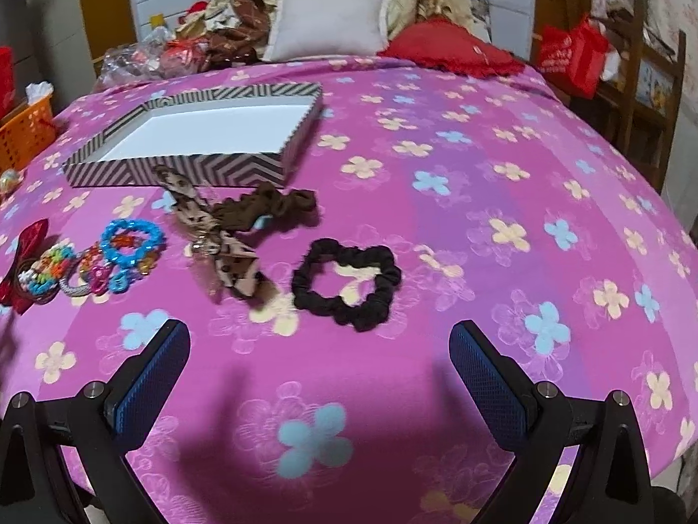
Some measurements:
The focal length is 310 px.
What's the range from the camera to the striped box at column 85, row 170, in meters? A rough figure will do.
About 0.30 m from the camera.
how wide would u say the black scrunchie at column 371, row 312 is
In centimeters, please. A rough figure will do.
roughly 6 cm
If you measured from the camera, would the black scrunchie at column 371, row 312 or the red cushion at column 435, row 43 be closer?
It looks like the black scrunchie is nearer.
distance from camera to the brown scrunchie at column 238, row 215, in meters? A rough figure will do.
Depth: 0.21 m.
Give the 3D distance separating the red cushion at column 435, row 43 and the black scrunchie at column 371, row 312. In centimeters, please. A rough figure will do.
roughly 81 cm
